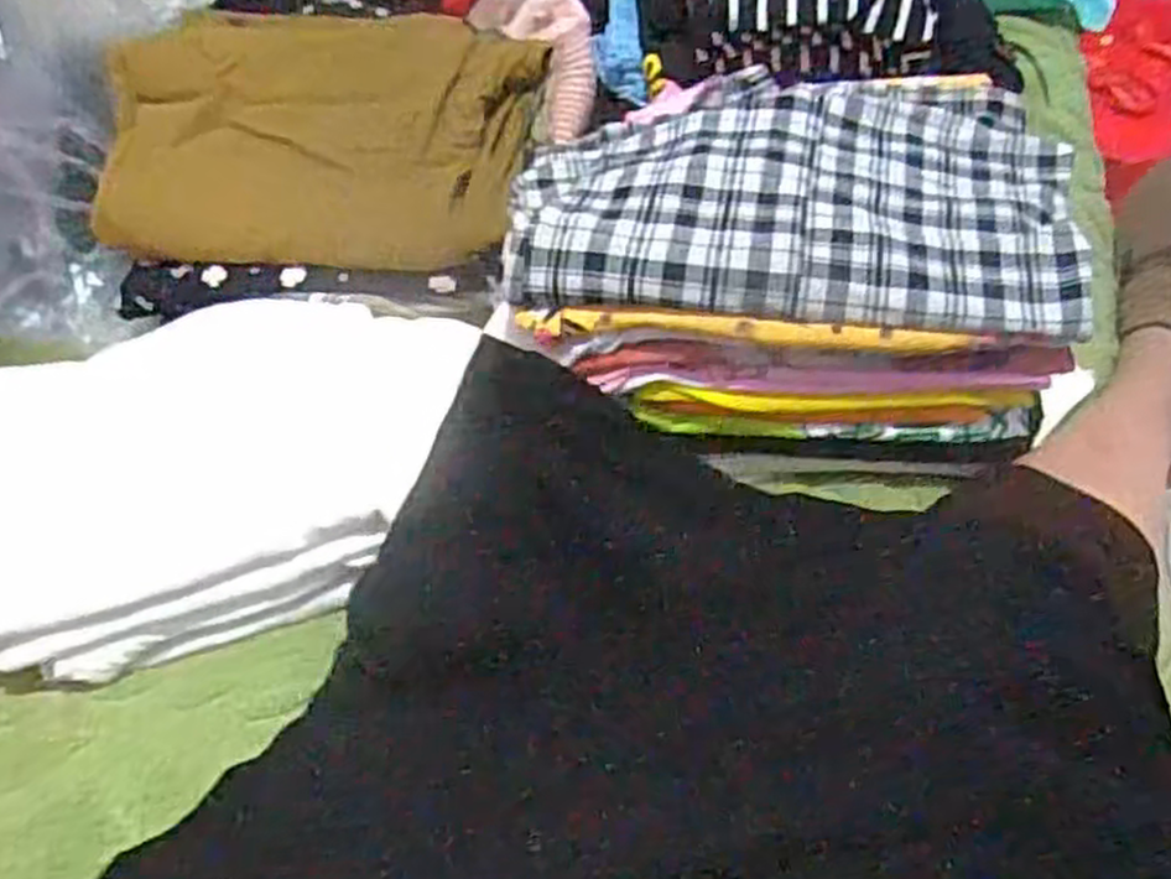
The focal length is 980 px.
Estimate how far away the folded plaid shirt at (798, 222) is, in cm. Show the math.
Endpoints: (512, 199), (1087, 237)
Actual span ≈ 31.8 cm
Span in the image = √((1087 − 512)² + (237 − 199)²) = 576 px
Depth = focal length × actual span / span in the image = 980 × 31.8 / 576 = 54.1 cm
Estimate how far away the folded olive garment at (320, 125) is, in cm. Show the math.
Endpoints: (114, 131), (532, 148)
Actual span ≈ 25.8 cm
Span in the image = √((532 − 114)² + (148 − 131)²) = 418 px
Depth = focal length × actual span / span in the image = 980 × 25.8 / 418 = 60.5 cm
